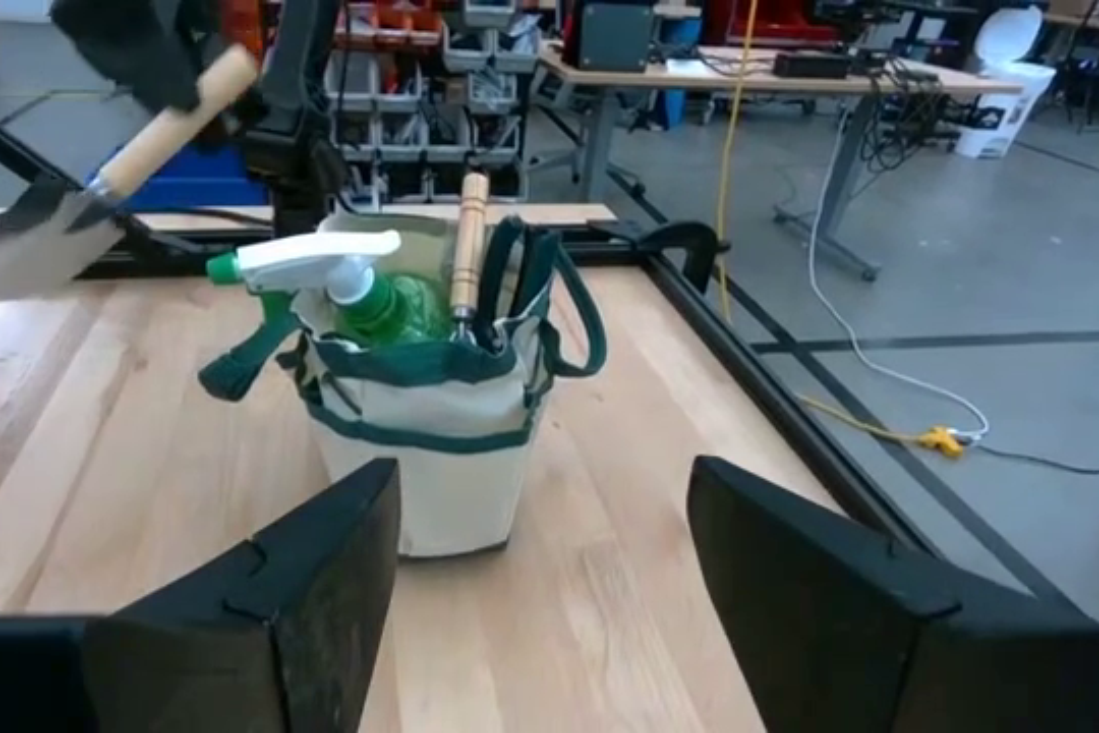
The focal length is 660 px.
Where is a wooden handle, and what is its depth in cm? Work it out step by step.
Pixel: (233, 74)
Edges: (108, 190), (250, 56)
Size in the image = √((250 - 108)² + (190 - 56)²) = 195 px
Actual size ≈ 10.2 cm
Distance = focal length · actual size / size in the image = 660 · 10.2 / 195 = 34.5 cm
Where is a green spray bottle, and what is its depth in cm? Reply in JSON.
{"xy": [389, 304], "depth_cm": 37.7}
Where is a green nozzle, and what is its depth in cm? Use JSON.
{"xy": [222, 265], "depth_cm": 32.2}
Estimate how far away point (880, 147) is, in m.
2.698
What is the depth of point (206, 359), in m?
0.533
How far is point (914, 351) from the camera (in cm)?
232.1
